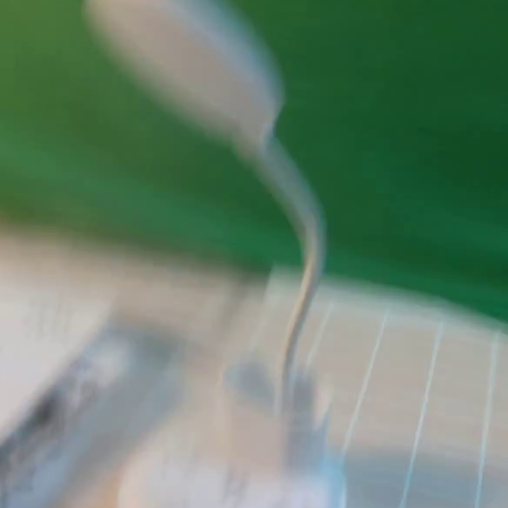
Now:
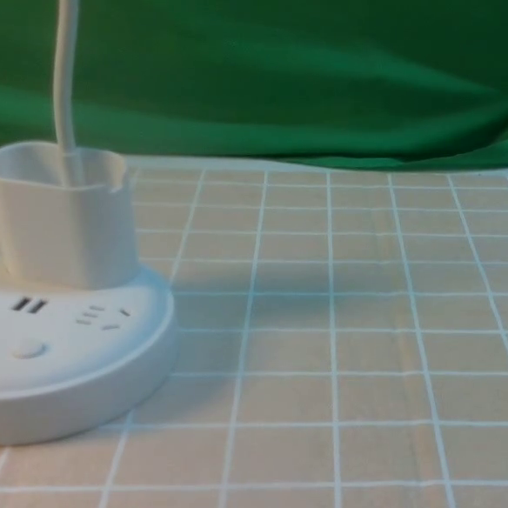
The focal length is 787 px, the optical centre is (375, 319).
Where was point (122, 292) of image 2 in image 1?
[306, 490]
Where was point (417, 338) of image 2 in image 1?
out of view
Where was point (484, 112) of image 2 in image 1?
out of view
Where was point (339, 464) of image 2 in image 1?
out of view
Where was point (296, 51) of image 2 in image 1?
[489, 228]
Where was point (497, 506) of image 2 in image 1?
out of view
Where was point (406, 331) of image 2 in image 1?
out of view
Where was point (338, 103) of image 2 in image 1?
out of view
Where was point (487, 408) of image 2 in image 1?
out of view
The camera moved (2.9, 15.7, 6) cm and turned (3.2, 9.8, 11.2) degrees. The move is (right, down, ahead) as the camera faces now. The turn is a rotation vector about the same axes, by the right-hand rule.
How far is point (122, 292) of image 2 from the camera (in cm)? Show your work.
In image 1: (306, 490)
Lens distortion: small
With the camera's turn undone = (306, 490) rotated by (-3.2, -9.8, -11.2) degrees = (207, 566)
Shift in y = 566 - 292 = 274 px
Pixels from centre = 566 - 319 = 247 px
Depth = (focal length * move down - pixels from centre * move ahead) / shift = (787 * 15.7 - 247 * 6) / 274 = (12355.9 - 1482) / 274 = 10873.9 / 274 = 39.7 cm
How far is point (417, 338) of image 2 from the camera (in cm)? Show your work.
In image 1: out of view, so can't triangulate
Depth ≈ 43.0 cm
